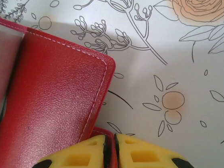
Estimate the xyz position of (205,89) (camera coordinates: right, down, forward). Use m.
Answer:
(0.054, 0.003, 0.090)

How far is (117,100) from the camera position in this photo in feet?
0.319

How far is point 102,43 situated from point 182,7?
5.0cm

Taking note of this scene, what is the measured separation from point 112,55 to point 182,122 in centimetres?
5.8

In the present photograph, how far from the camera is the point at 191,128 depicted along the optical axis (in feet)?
0.303

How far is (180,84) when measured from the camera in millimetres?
92

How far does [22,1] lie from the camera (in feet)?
0.333

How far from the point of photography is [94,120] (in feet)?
0.298

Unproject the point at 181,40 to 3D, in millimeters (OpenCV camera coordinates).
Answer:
(40, -25, 90)

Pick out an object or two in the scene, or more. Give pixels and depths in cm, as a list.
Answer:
- sharply focused card holder (51, 106): 9.5 cm

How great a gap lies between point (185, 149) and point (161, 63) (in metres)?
0.052

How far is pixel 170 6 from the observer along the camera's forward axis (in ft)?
0.294

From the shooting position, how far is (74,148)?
7.3cm

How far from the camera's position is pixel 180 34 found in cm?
9.0

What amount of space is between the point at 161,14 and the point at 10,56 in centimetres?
9.2
